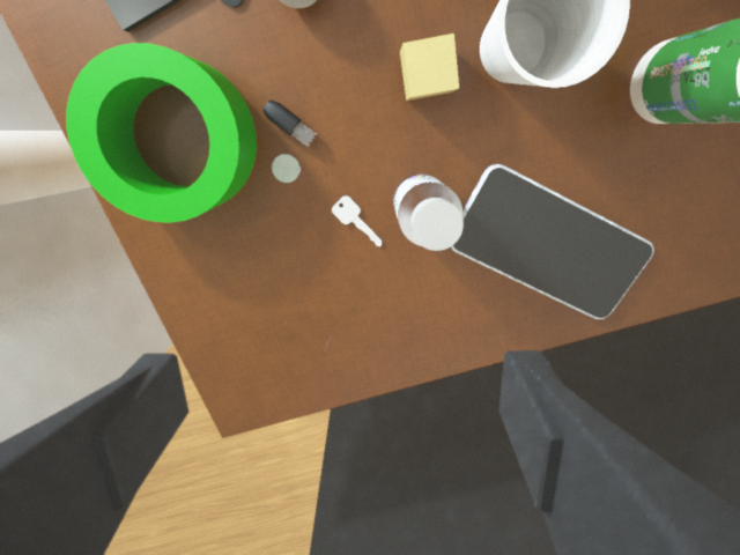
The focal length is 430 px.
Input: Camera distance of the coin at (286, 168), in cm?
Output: Depth: 34.3 cm.
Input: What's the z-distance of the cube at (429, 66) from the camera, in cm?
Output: 29.1 cm.
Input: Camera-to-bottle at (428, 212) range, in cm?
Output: 25.3 cm or so.
